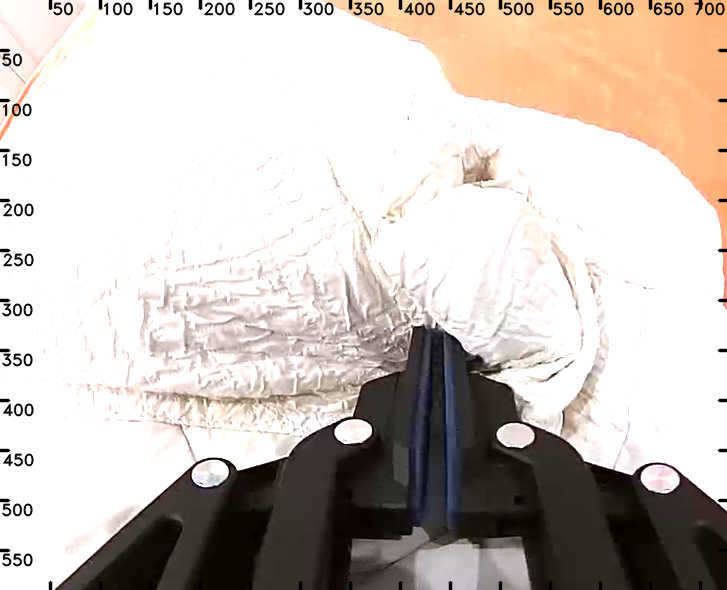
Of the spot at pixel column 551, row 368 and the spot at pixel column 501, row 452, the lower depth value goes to the spot at pixel column 501, row 452.
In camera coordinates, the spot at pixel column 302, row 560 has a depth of 0.054m.
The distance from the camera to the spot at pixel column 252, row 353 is 0.113m.
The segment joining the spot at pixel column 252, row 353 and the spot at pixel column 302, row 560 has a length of 0.065m.
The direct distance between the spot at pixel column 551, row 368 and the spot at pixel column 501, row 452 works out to 0.037m.
